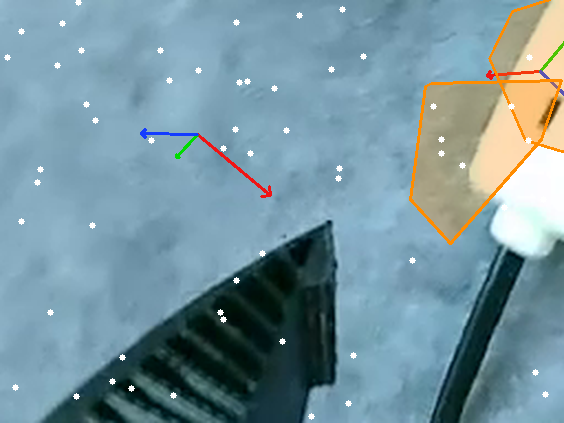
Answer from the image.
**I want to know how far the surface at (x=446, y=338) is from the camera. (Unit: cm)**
19.6

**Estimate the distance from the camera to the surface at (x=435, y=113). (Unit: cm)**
18.5

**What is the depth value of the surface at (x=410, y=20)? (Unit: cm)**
18.2

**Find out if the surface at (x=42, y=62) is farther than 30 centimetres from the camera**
no

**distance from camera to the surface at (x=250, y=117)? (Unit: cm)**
19.9

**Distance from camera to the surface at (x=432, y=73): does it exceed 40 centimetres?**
no

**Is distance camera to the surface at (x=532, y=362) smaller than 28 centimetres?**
yes

